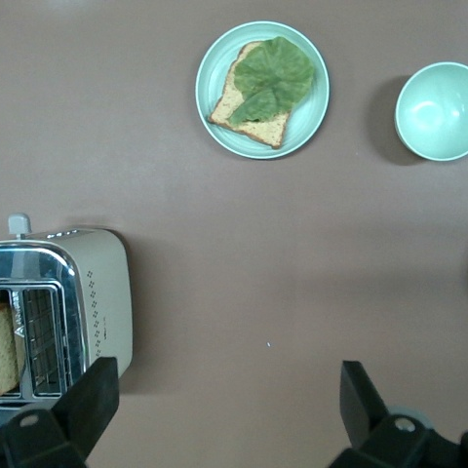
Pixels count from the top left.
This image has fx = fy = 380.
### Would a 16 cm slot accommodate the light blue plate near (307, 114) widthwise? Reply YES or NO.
NO

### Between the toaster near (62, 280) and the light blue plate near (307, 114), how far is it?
41.1 cm

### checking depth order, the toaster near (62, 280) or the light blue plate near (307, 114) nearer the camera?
the toaster

